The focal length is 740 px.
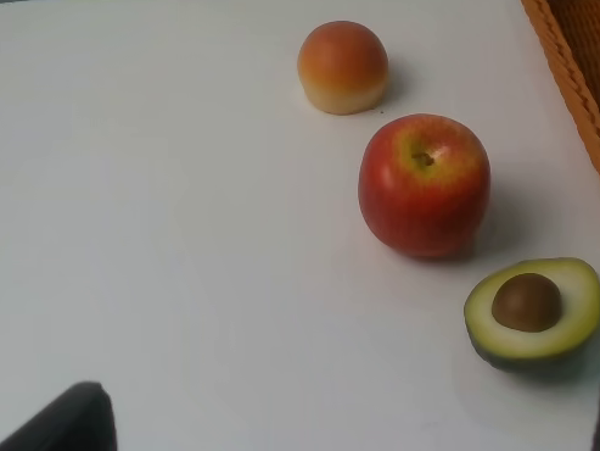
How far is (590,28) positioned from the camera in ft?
1.863

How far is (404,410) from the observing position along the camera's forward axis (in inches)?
16.05

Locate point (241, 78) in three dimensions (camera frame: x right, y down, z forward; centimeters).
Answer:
(-4.6, -11.6, 58.7)

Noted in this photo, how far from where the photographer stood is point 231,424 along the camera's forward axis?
0.408m

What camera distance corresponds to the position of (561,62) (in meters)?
0.473

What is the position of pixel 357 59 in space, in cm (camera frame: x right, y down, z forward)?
(4.1, -11.8, 52.5)

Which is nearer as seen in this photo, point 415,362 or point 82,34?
point 415,362

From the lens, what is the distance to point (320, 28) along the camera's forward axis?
1.773ft

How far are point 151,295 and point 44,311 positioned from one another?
64mm

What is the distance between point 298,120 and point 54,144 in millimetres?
180

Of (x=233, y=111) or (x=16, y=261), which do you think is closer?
(x=16, y=261)

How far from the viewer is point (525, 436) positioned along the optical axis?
0.395m

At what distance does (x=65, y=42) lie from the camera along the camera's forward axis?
0.627 metres

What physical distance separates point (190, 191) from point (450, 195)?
188 millimetres

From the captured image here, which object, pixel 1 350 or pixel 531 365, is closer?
pixel 531 365

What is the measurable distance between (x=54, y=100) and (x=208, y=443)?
31.2 cm

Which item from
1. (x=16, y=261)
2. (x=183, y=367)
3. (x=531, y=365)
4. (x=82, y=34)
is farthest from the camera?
(x=82, y=34)

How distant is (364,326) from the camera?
44.2 cm

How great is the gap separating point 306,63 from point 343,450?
0.276 meters

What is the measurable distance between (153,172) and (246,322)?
0.144m

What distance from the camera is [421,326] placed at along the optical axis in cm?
43.9

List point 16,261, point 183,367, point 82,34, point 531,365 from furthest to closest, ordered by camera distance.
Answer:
point 82,34
point 16,261
point 183,367
point 531,365

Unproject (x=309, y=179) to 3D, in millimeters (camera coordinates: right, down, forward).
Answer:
(7, -32, 516)
